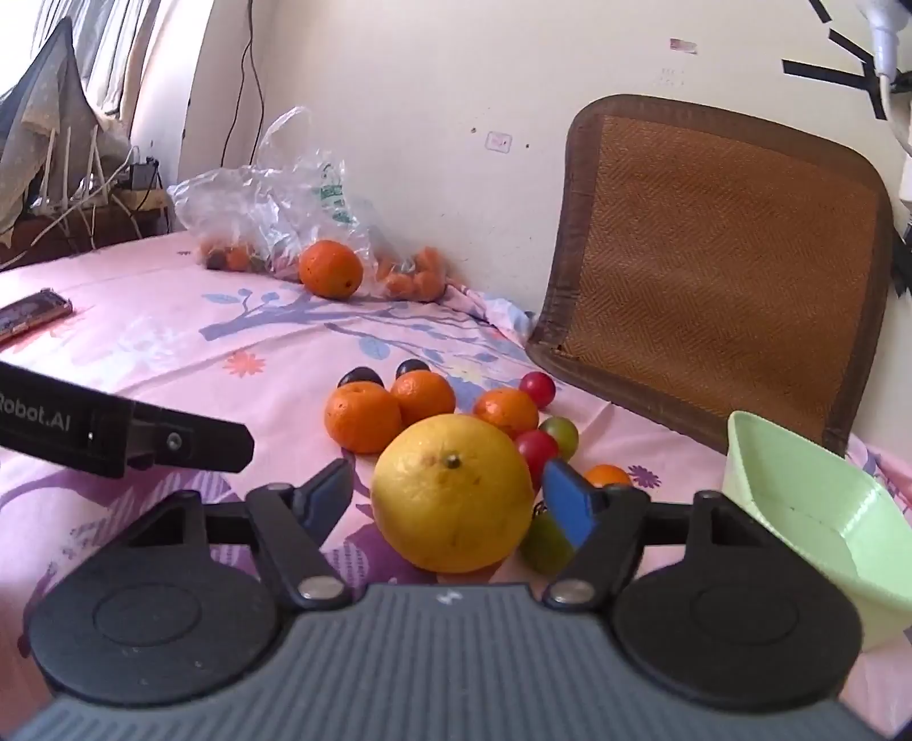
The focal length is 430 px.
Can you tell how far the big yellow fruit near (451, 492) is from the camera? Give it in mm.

125 millimeters.

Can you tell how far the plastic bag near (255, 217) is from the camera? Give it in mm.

488 millimeters.

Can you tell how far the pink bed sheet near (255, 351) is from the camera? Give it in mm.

296 millimeters.

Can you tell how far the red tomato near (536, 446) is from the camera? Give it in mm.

218 millimeters.

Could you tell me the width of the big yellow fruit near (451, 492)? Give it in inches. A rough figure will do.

2 inches.

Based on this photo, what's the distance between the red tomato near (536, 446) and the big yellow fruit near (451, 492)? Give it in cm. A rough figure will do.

10 centimeters.

